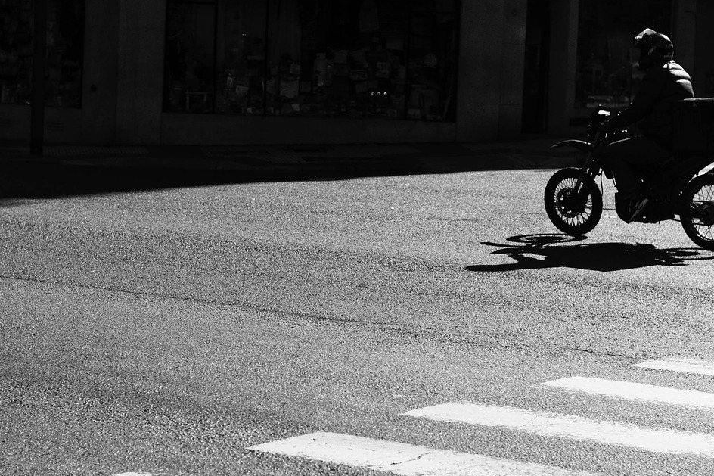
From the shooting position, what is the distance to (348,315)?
908cm

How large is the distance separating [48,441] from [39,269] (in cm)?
523

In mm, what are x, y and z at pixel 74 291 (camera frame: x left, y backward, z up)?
(1980, -9787, -377)

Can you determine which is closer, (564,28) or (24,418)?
(24,418)

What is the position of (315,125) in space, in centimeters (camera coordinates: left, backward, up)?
(83, -2751, 222)

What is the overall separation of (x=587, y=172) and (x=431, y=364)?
21.8 ft

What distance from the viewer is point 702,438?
5.95 metres

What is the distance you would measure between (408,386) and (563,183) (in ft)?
23.9

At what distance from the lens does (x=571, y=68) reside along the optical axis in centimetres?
2977

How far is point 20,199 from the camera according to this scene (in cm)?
1559

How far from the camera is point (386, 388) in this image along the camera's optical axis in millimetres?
6875

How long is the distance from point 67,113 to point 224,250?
16659mm

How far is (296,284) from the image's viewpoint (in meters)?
10.4

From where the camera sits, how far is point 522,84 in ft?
92.6

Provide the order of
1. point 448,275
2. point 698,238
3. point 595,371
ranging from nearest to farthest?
1. point 595,371
2. point 448,275
3. point 698,238

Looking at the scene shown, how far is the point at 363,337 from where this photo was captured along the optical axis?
8.35 m

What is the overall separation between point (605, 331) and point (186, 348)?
267cm

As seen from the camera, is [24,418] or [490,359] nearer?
[24,418]

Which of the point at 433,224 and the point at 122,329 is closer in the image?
the point at 122,329

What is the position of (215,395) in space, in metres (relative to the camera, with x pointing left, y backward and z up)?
(0.67, -6.63, -0.74)

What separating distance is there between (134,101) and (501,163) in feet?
26.6

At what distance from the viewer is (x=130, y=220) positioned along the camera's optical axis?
14.0 meters

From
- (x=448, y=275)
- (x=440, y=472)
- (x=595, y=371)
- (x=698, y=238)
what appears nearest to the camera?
(x=440, y=472)
